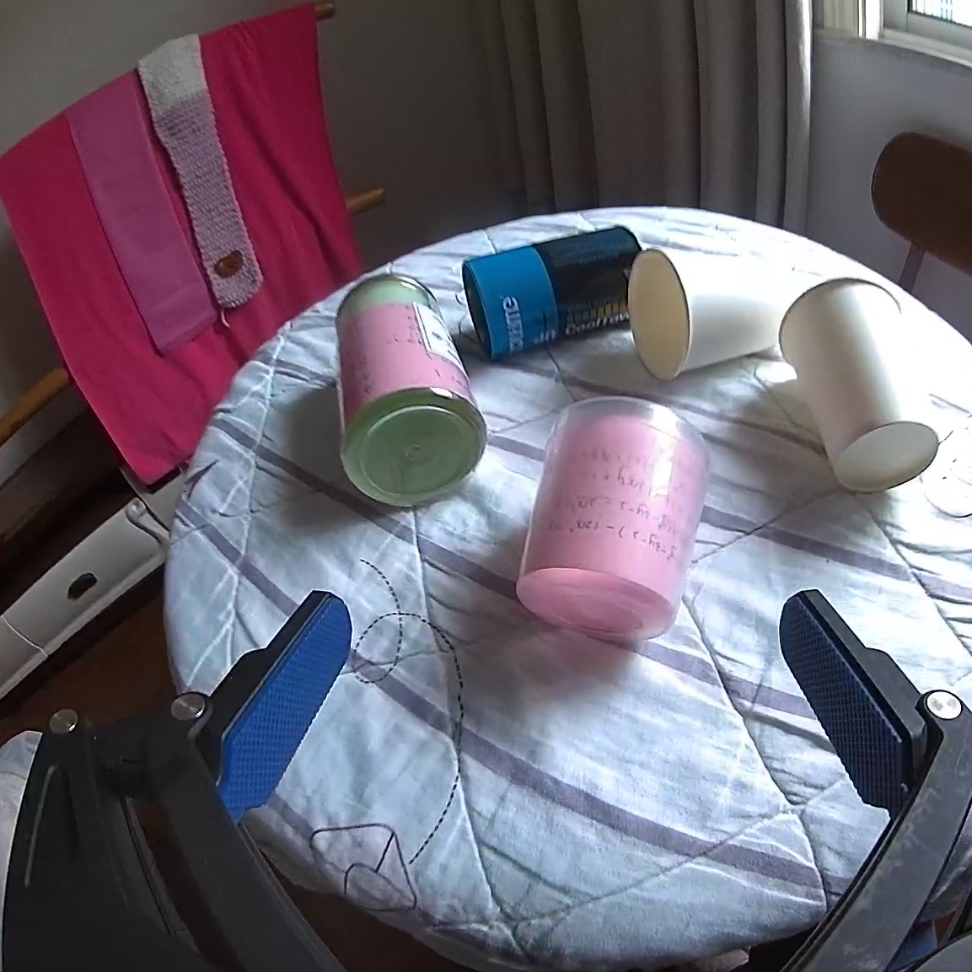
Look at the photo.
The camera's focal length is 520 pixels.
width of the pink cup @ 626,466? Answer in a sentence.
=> For the pink cup @ 626,466, the width is 5 cm.
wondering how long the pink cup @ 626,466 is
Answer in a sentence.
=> Taking its longest dimension, the pink cup @ 626,466 measures about 9 cm.
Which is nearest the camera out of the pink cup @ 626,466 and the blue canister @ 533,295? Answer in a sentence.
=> Comparing the pink cup @ 626,466 and the blue canister @ 533,295, the smaller distance from the camera belongs to the pink cup.
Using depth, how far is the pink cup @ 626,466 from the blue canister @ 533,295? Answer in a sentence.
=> Between the pink cup @ 626,466 and the blue canister @ 533,295, the distance is 15 cm.
